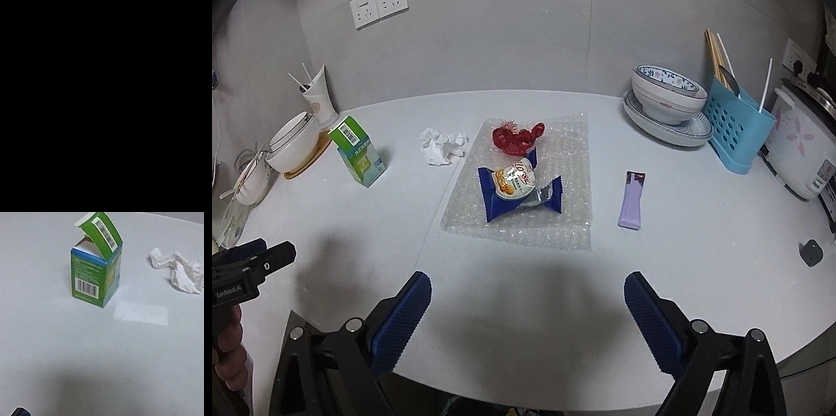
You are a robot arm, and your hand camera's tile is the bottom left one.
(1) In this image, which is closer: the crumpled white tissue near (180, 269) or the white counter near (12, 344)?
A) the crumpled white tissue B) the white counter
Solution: B) the white counter
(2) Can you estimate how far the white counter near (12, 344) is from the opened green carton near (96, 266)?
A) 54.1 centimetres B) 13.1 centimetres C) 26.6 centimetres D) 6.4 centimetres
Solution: B) 13.1 centimetres
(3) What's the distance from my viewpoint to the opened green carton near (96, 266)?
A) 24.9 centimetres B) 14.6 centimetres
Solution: A) 24.9 centimetres
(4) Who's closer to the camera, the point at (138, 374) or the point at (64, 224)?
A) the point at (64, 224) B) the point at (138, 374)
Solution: B) the point at (138, 374)
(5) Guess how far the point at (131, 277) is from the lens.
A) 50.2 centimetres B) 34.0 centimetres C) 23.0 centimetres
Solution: B) 34.0 centimetres
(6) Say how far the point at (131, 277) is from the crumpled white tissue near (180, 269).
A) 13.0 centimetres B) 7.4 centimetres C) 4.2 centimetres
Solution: B) 7.4 centimetres
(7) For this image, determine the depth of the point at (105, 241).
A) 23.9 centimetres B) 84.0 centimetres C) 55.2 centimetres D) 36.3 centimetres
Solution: A) 23.9 centimetres
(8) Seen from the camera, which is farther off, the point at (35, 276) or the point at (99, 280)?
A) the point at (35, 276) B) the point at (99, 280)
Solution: A) the point at (35, 276)
